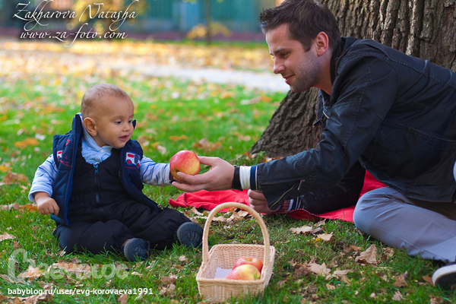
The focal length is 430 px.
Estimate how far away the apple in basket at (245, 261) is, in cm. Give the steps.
Endpoints: (234, 263), (262, 265)
Real span ≈ 15.5 cm
Apparent span = sqrt((262 - 234)^2 + (265 - 263)^2) = 28 px
Distance = focal length * real span / apparent span = 430 * 15.5 / 28 = 238.0 cm
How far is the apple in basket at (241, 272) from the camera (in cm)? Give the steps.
Endpoints: (226, 276), (260, 275)
Real span ≈ 17.4 cm
Apparent span = sqrt((260 - 226)^2 + (276 - 275)^2) = 34 px
Distance = focal length * real span / apparent span = 430 * 17.4 / 34 = 220.1 cm
